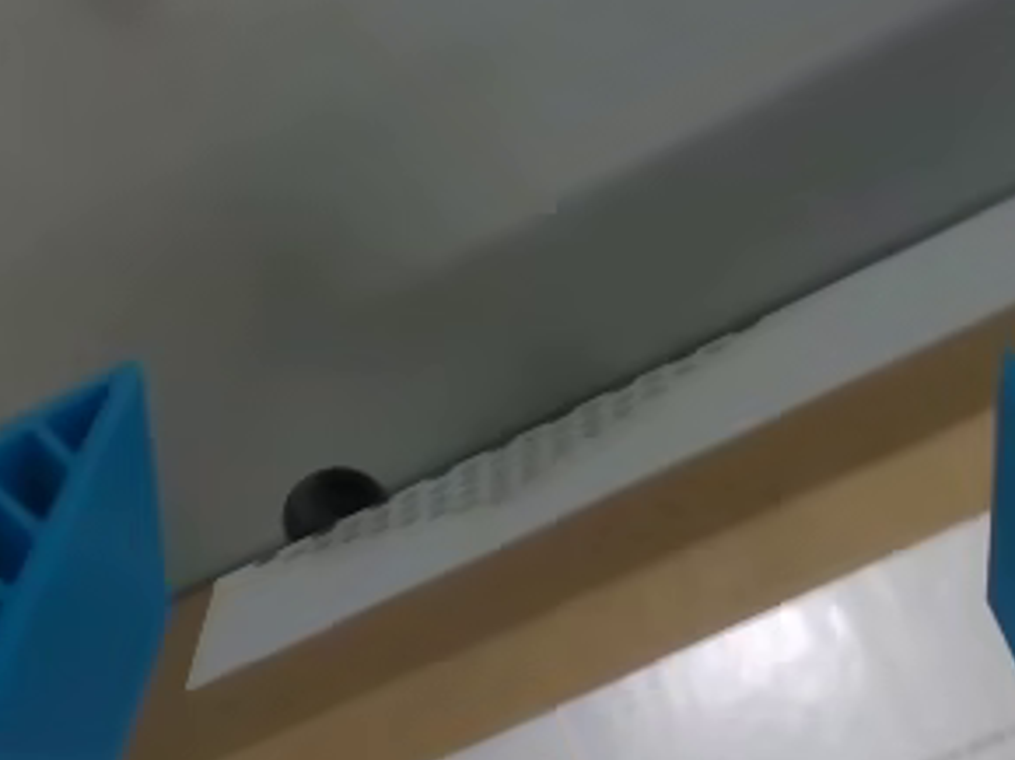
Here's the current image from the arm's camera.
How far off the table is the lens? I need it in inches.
12.0
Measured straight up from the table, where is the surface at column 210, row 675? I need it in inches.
1.4
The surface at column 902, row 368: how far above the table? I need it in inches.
1.5
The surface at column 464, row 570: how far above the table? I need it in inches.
1.5
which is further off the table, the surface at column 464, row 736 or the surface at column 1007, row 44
surface at column 464, row 736
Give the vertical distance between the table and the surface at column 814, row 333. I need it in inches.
0.6
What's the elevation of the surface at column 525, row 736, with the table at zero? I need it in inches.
2.4
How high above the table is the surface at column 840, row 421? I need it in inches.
1.8
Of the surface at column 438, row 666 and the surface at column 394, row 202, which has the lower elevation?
surface at column 394, row 202
